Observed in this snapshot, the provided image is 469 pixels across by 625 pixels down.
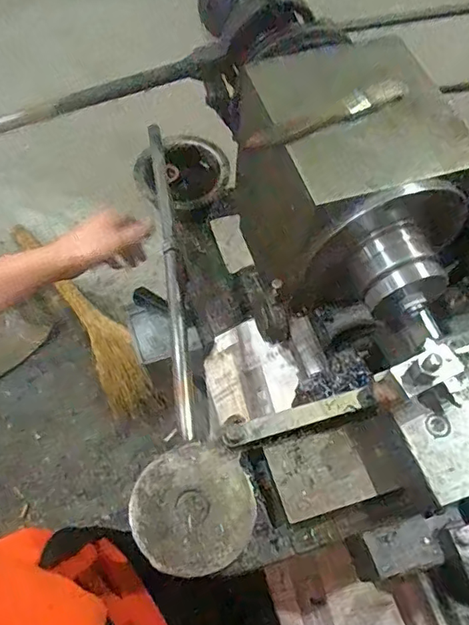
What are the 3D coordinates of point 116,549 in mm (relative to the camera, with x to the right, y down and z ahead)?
(-140, 280, 583)

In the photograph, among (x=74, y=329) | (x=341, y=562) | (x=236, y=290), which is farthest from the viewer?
(x=74, y=329)

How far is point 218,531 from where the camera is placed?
0.39 m

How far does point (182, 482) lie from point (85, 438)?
0.98 metres

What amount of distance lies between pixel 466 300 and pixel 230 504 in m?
0.46

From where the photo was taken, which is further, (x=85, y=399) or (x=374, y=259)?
(x=85, y=399)

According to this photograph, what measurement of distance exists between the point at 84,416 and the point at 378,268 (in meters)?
1.09

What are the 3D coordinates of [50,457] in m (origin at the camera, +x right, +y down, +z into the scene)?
(-0.477, 0.377, 1.283)

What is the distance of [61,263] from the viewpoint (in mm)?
539

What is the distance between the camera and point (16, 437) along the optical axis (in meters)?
1.31

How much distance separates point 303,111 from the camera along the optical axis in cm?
43.7

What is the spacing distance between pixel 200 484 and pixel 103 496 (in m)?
0.93

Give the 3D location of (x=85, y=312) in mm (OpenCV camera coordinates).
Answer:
(-437, 1, 1468)

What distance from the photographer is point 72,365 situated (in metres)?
1.40

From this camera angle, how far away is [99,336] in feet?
4.70

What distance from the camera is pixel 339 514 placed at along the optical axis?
0.43 meters

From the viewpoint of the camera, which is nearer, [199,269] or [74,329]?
[199,269]

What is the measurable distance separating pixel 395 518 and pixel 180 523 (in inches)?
7.12

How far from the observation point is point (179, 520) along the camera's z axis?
0.40m

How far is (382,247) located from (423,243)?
3.6cm

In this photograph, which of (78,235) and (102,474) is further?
(102,474)

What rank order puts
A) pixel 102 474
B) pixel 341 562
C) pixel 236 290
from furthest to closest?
pixel 102 474 → pixel 236 290 → pixel 341 562

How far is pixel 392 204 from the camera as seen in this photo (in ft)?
1.36
